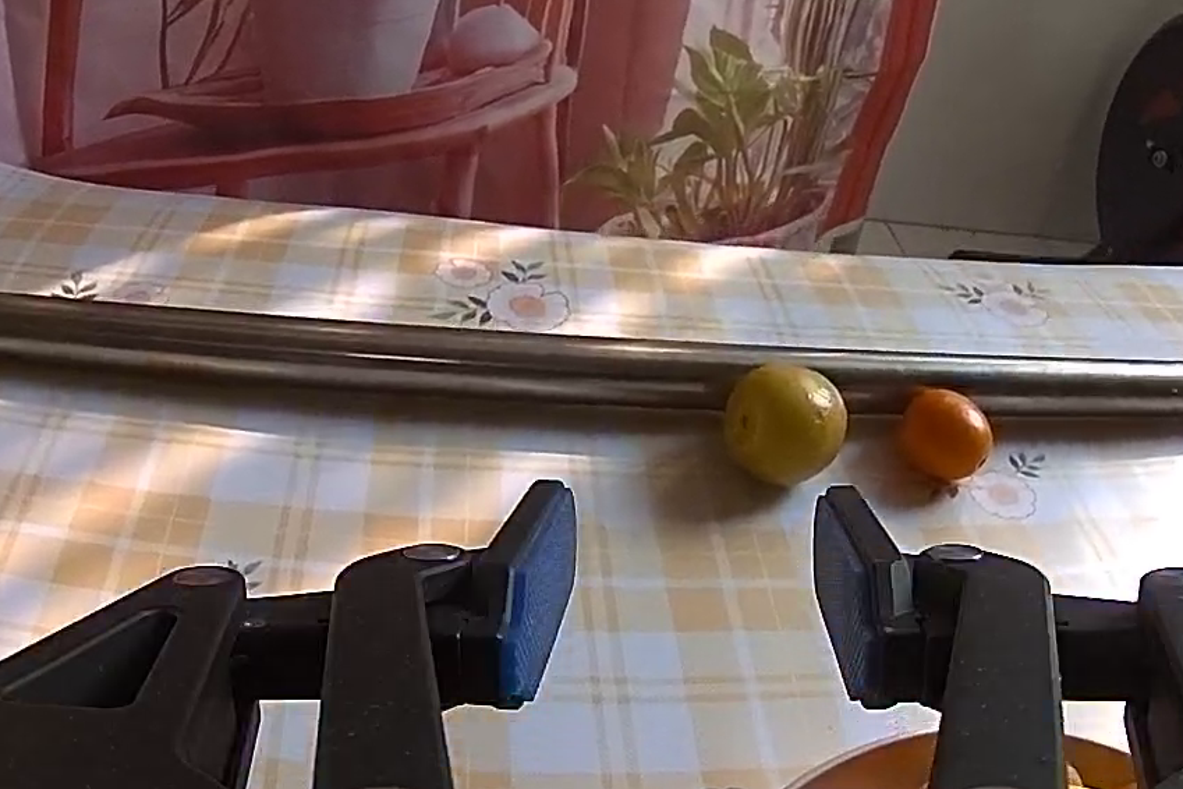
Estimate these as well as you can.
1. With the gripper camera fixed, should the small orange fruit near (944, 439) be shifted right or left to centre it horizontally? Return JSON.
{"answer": "left"}
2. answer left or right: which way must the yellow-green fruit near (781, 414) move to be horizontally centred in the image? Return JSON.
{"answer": "left"}
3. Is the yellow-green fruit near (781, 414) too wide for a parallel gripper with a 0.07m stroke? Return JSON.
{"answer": false}
